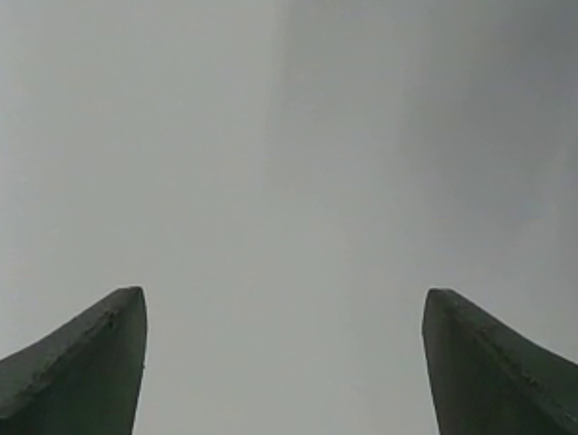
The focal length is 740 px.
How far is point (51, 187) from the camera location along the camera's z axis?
0.35 meters

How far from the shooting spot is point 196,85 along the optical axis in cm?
28.3

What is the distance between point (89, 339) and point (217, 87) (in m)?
0.18

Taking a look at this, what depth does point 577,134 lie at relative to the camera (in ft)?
0.70

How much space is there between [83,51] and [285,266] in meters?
0.13

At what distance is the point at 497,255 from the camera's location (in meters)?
0.24

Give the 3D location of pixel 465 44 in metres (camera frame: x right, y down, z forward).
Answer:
(0.054, -0.053, 0.222)

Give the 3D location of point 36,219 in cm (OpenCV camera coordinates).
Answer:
(-12.5, 0.1, 36.5)

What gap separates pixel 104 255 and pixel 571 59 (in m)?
0.23

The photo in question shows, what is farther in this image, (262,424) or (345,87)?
(262,424)

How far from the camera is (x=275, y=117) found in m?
0.27

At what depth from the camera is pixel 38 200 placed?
0.36 metres

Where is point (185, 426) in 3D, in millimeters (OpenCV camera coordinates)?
(-49, 99, 354)

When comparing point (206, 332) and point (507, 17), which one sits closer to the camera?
point (507, 17)

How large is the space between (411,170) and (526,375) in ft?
0.51

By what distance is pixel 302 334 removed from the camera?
0.29 m

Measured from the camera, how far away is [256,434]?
1.076 ft

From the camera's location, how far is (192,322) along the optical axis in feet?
1.07

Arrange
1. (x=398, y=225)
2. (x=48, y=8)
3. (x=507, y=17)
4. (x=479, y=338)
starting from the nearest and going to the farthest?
(x=479, y=338) → (x=507, y=17) → (x=398, y=225) → (x=48, y=8)

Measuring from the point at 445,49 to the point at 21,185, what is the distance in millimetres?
229

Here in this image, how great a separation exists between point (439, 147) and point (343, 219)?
4.7 cm

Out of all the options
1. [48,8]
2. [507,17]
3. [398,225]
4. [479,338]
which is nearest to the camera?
[479,338]

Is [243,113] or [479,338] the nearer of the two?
[479,338]
